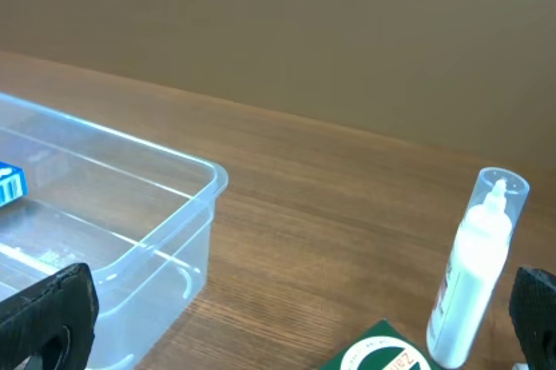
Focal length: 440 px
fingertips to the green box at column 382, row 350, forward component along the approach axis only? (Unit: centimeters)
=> Approx. 11.7 cm.
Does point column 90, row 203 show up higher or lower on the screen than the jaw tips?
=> Higher.
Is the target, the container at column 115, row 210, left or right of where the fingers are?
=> Left.
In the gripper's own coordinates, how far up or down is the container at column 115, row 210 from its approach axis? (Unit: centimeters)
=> 14.7 cm down.
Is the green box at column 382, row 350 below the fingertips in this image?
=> Yes.
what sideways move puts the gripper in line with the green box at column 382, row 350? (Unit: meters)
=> 0.042 m to the right.
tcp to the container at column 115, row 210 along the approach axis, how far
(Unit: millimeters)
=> Approx. 235 mm.
